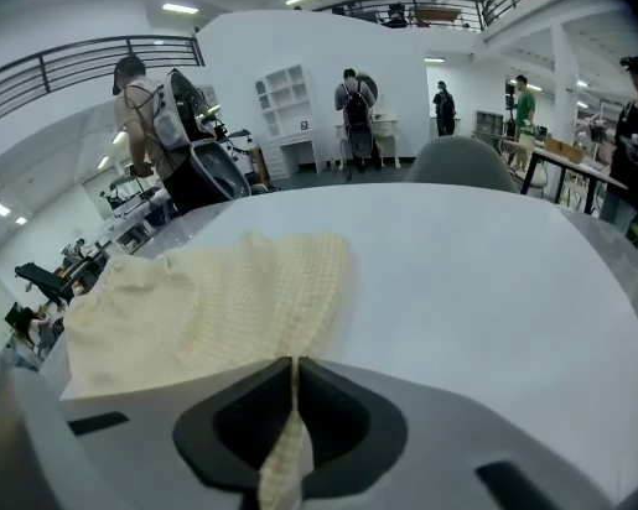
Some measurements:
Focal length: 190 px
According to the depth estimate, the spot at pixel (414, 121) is 2569 mm from the camera.
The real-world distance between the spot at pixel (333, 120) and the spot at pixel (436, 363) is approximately 3646 mm.
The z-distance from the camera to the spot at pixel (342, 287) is 177 mm.
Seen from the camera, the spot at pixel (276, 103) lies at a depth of 2801 mm.
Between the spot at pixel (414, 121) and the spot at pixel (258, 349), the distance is 3680 mm.
